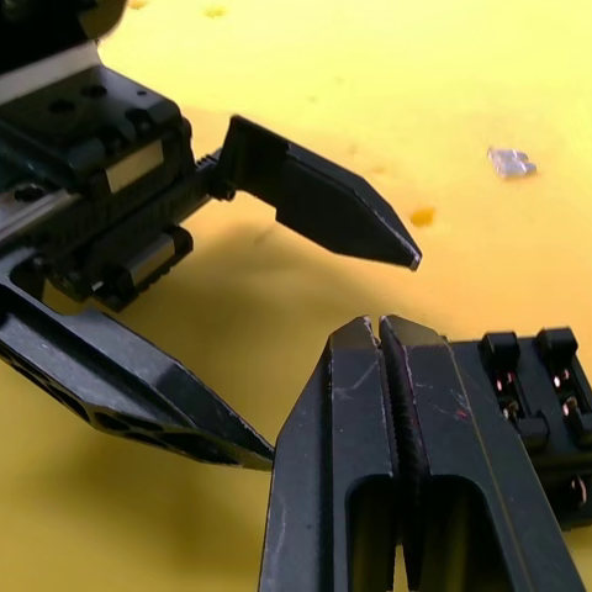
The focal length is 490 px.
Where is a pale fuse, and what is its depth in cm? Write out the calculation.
Location: (511, 162)
Endpoints: (491, 162), (535, 166)
Size in the image = √((535 - 491)² + (166 - 162)²) = 44 px
True size ≈ 2.1 cm
Depth = focal length × true size / size in the image = 490 × 2.1 / 44 = 23.4 cm
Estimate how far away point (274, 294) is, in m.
0.176
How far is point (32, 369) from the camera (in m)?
0.102
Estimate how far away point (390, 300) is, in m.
0.175
